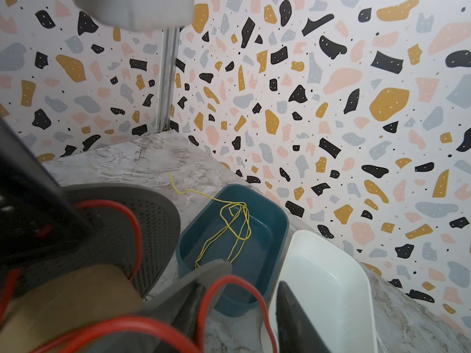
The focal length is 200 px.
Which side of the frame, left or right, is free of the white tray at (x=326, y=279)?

Left

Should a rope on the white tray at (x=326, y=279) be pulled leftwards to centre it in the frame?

Yes

